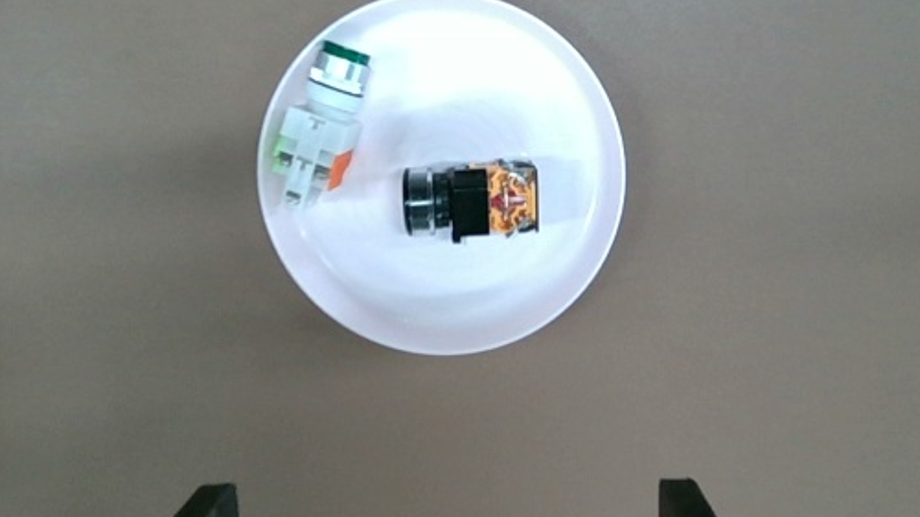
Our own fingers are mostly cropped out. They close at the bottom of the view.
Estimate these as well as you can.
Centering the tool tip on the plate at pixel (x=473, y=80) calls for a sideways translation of 0.002 m right.
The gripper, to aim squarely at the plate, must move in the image up.
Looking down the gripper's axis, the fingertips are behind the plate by 0.213 m.
